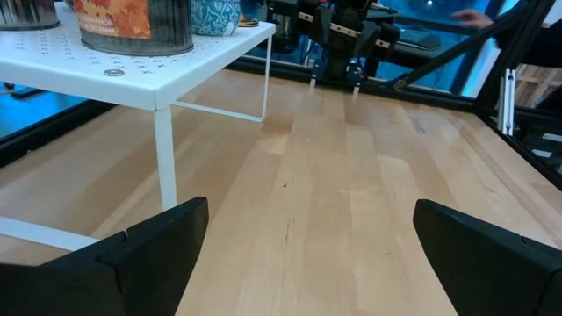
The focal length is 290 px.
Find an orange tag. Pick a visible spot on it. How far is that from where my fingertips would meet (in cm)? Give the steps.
Where the fingertips would meet: at (310, 210), depth ≈ 11.0 cm
Orange tag: at (114, 17), depth ≈ 17.4 cm
Ahead = object depth - fingertip depth = 17.4 - 11.0 = 6.4 cm
Right of the fingertips ≈ -11.5 cm
Down from the fingertips ≈ -10.7 cm
Straight-line distance = sqrt(ahead^2 + right^2 + down^2) = sqrt(6.4^2 + (-11.5)^2 + (-10.7)^2) = 17.0 cm
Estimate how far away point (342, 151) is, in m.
0.441
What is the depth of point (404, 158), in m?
0.449
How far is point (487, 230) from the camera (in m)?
0.077
